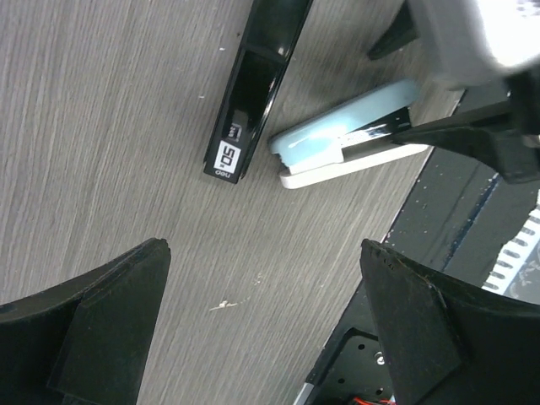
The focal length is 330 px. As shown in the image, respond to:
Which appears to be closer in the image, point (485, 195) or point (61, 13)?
point (61, 13)

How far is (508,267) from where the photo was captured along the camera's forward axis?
0.284m

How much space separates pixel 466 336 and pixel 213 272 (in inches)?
8.64

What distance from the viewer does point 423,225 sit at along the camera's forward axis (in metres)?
0.270

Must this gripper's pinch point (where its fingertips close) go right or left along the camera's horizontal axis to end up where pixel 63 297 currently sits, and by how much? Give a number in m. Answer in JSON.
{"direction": "left", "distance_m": 0.047}

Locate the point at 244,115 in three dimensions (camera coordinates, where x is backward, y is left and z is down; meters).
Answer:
(-0.192, 0.015, -0.052)

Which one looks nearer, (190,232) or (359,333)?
(190,232)

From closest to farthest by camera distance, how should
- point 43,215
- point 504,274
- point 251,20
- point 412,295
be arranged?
point 412,295 < point 251,20 < point 43,215 < point 504,274

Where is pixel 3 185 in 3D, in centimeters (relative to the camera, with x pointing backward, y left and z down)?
(-23.8, 19.4, -1.4)

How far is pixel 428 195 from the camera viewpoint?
0.262 m

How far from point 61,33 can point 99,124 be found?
60 mm

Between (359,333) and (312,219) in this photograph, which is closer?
(312,219)

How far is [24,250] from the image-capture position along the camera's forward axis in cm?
25.3

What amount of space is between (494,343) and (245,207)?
205 mm

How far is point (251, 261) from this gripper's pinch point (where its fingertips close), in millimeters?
123

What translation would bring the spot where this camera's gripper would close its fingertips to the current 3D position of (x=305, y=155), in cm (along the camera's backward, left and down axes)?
(-7.0, -2.6, -5.0)

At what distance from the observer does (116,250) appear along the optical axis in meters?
0.258

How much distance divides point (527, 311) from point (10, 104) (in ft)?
0.956

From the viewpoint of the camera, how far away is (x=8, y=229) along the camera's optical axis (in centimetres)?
24.8

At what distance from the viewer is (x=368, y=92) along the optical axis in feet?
0.718

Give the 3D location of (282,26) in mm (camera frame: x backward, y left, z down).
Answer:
(-166, -6, -89)

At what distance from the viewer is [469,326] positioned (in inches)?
2.74

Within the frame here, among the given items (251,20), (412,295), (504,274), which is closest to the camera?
(412,295)

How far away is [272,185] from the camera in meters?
0.252

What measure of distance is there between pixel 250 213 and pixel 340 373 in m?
0.178

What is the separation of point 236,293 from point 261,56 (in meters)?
0.184

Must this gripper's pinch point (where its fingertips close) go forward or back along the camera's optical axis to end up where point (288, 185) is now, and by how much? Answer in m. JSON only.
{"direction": "forward", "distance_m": 0.078}
